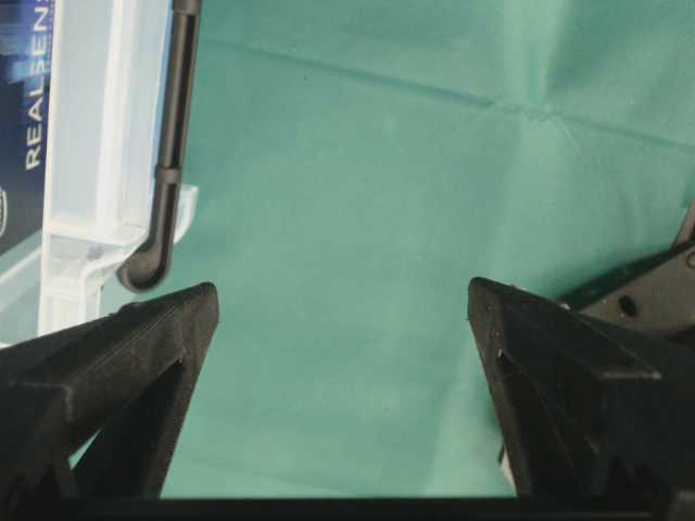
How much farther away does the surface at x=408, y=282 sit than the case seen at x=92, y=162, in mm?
approx. 189mm

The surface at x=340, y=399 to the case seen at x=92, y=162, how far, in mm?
approx. 248mm

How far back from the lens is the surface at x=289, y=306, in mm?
approx. 390mm

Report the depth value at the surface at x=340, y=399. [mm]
approx. 408mm

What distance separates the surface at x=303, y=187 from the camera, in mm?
approx. 367mm

